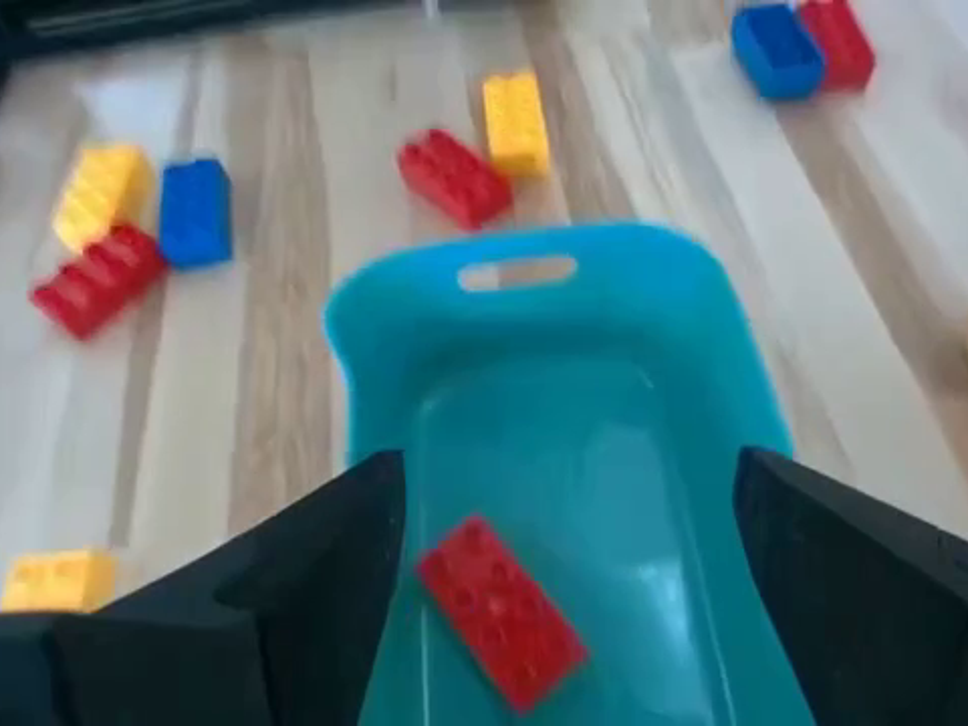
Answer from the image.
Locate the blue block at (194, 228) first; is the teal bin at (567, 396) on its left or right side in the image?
Right
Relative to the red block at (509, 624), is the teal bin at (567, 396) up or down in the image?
Up
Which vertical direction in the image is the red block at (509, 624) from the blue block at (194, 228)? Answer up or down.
Down
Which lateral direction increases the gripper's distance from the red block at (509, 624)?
Right
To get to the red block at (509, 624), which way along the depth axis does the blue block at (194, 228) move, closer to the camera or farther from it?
Closer
